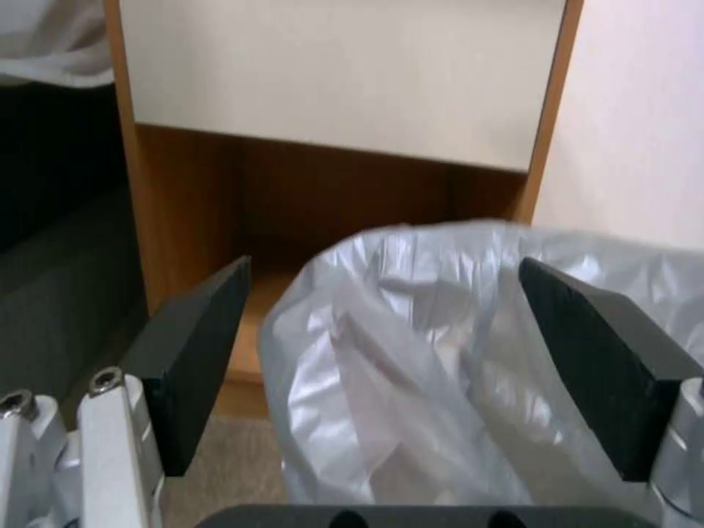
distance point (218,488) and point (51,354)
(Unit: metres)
0.222 m.
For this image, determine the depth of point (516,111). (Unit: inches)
12.1 in.
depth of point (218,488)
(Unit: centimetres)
39.2 cm.
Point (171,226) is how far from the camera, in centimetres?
41.7 cm.
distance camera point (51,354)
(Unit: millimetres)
402 mm.
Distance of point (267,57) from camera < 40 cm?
Yes.
